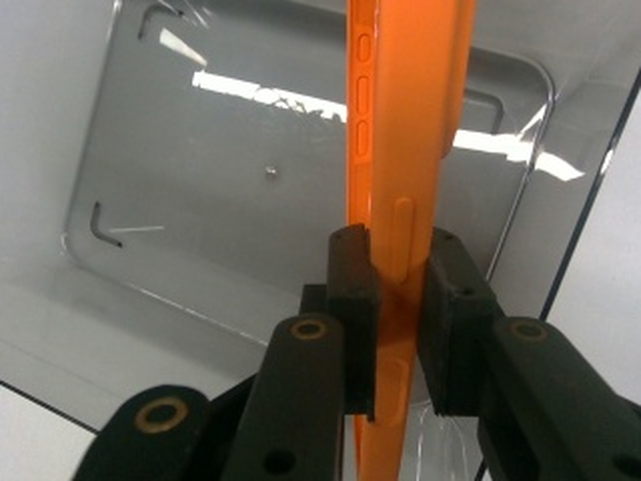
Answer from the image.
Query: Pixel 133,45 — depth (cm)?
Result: Pixel 133,45 appears at a camera distance of 23 centimeters.
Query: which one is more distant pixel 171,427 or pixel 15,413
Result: For pixel 171,427 versus pixel 15,413, the deeper object is pixel 15,413.
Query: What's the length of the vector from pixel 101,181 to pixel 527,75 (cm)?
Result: The vector from pixel 101,181 to pixel 527,75 has a length of 22 centimeters.
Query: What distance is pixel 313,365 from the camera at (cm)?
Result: The camera sees pixel 313,365 at a depth of 6 centimeters.
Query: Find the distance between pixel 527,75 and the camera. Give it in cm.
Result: In camera coordinates, pixel 527,75 has a depth of 18 centimeters.
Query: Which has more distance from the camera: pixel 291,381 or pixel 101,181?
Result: Between pixel 101,181 and pixel 291,381, the object deeper in the scene is pixel 101,181.
